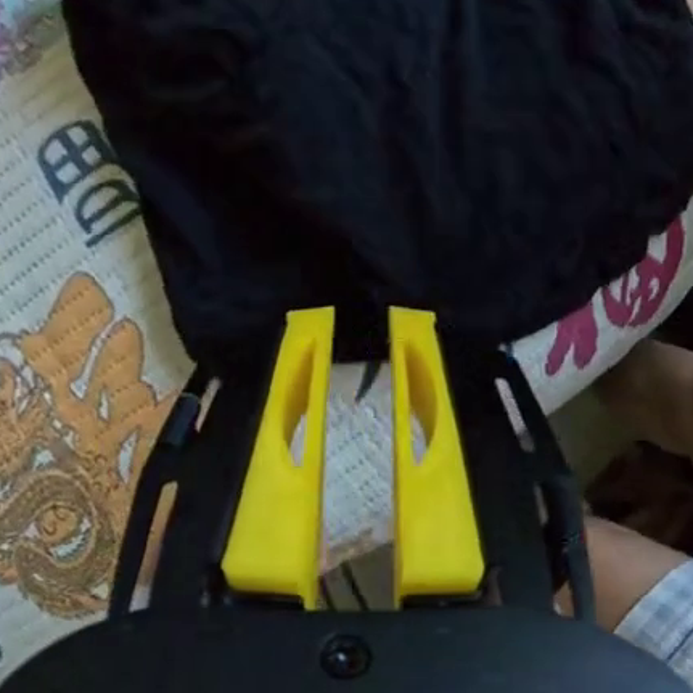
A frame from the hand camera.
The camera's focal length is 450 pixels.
Where along the depth axis is the spot at <377, 81>, counting from the camera in mm? 228mm
Is the spot at <55, 307> more than 370mm from where the picture was taken? no
From this vantage point, how far off is the spot at <188, 185> in mm? 215mm
The spot at <375, 492> — depth in mm? 272mm
Tell me if the spot at <55, 21> is farther away than the spot at <640, 250>. no
Are the camera and the spot at <364, 121> separated by more than 500mm? no
